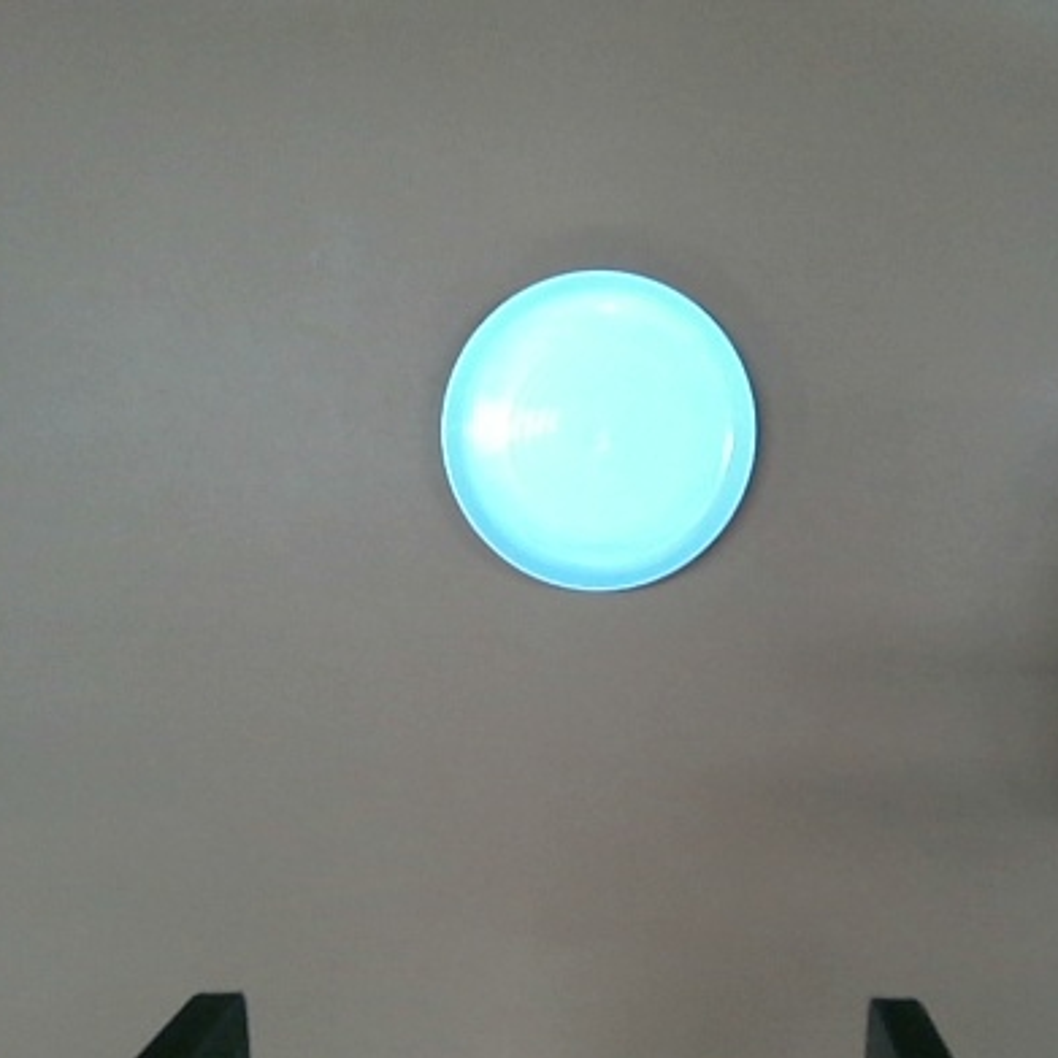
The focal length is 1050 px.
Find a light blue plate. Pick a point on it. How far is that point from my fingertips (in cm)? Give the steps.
Where the fingertips would meet: pixel (556, 1057), depth ≈ 16.4 cm
Light blue plate: pixel (599, 426), depth ≈ 62.8 cm
Forward = object depth - fingertip depth = 62.8 - 16.4 = 46.4 cm
Right of the fingertips ≈ -0.4 cm
Down from the fingertips ≈ -20.3 cm
Straight-line distance = sqrt(forward^2 + right^2 + down^2) = sqrt(46.4^2 + (-0.4)^2 + (-20.3)^2) = 50.6 cm
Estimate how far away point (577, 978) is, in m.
0.687
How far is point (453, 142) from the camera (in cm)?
61.4
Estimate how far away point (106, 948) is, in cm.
69.3
